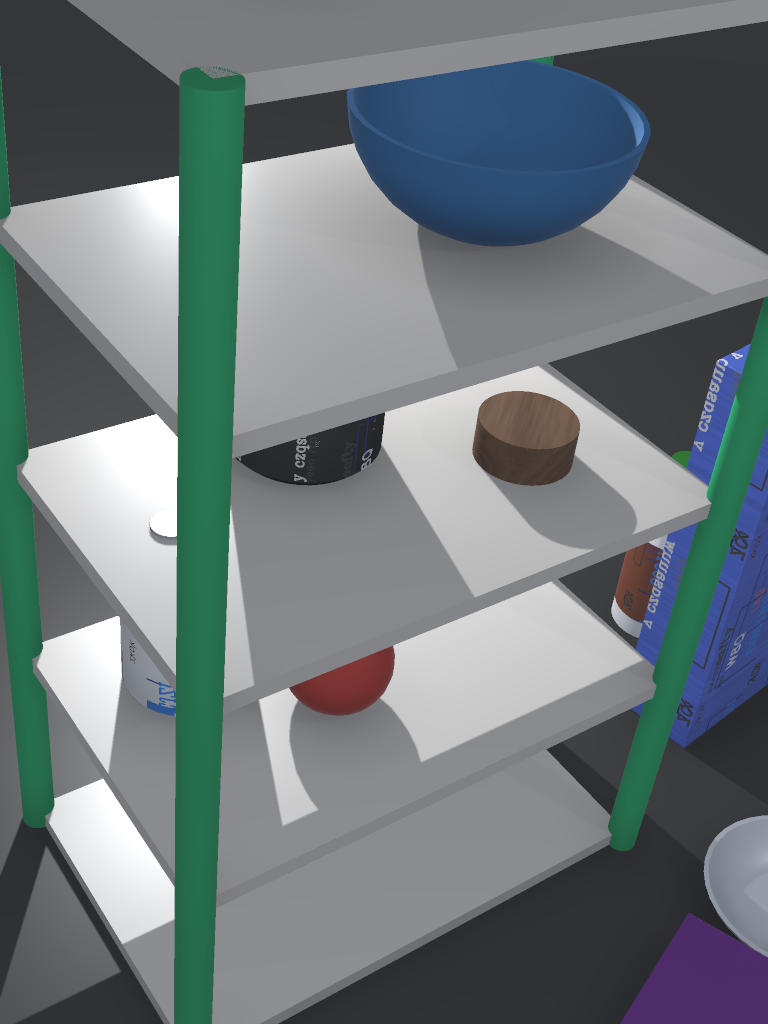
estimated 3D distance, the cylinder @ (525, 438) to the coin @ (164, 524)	192 mm
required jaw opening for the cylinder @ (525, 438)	53 mm
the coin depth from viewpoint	679 mm
